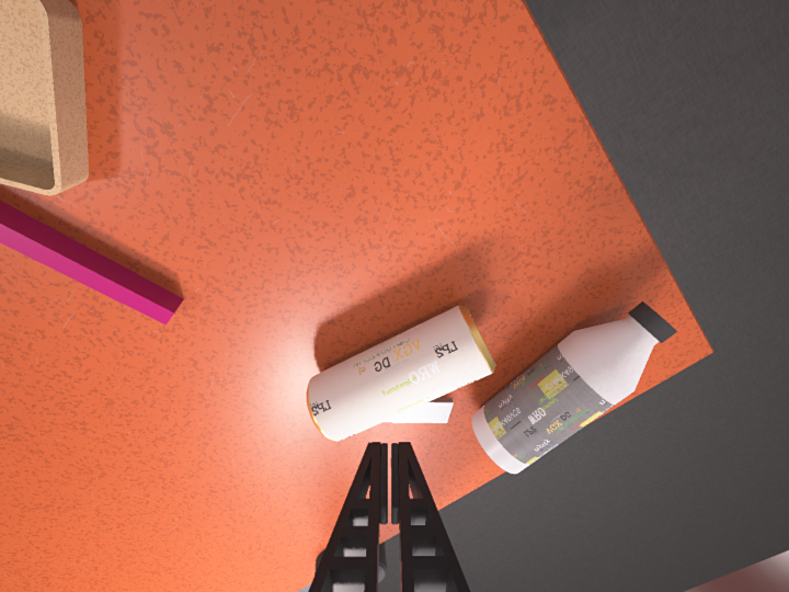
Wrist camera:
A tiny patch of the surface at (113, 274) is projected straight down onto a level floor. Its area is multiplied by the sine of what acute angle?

roughly 1 deg

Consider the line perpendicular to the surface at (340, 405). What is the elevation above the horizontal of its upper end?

roughly 52 deg

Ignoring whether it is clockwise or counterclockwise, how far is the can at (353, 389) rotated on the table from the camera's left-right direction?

roughly 28 deg

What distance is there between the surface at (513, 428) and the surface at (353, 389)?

roughly 133mm

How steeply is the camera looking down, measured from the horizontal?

roughly 57 deg

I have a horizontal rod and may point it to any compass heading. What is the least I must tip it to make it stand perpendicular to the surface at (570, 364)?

roughly 15 deg

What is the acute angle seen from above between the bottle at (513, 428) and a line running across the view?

roughly 51 deg

